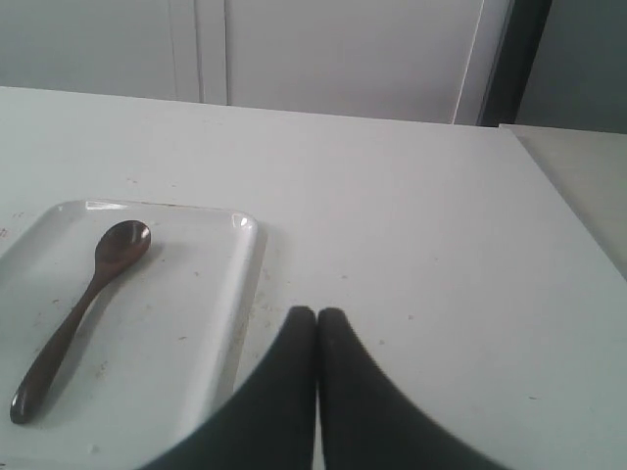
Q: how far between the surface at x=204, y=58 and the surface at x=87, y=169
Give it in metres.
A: Close to 0.404m.
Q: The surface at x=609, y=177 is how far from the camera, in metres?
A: 0.628m from the camera.
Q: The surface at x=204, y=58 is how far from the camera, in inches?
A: I'd estimate 34.7in.
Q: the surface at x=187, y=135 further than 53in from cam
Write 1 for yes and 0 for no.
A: 0
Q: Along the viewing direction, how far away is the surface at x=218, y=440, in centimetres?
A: Around 6.7cm.
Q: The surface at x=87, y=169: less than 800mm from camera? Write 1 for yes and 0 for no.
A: 1
